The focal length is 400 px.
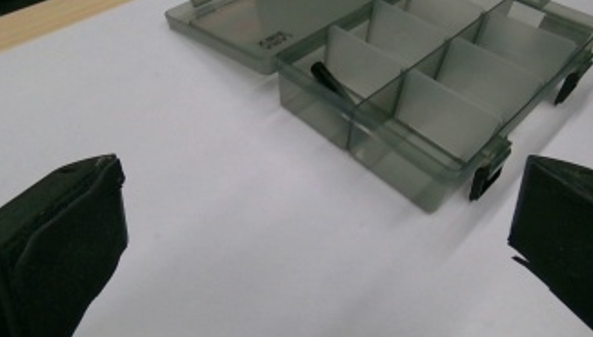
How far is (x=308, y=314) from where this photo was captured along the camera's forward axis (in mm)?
186

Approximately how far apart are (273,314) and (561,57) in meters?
0.244

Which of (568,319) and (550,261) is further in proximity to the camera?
(568,319)

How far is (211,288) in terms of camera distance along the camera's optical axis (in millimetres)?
192

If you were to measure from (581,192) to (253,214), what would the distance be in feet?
0.542

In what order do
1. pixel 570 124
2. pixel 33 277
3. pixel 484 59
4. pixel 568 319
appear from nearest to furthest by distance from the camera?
pixel 33 277
pixel 568 319
pixel 484 59
pixel 570 124

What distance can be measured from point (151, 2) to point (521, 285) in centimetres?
35.7

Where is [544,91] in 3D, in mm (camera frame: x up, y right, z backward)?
(45, 146, -233)

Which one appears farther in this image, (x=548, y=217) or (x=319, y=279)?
(x=319, y=279)

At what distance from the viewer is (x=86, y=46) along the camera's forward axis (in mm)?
312

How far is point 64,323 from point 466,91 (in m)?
0.269

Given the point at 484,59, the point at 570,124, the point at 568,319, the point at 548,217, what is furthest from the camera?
the point at 570,124

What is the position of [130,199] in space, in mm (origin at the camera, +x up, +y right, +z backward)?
(-18, -95, -223)

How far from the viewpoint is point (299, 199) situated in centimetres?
22.7

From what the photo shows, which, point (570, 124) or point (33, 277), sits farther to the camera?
point (570, 124)

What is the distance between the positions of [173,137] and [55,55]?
0.137m

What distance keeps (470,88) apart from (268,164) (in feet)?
0.483

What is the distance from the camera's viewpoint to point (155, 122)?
0.858 ft

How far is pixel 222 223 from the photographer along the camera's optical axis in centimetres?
21.5

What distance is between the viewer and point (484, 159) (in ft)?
0.681

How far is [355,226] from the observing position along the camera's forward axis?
216mm

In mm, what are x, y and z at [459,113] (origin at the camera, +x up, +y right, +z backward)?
(31, 93, -227)

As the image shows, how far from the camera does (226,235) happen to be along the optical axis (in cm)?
21.0
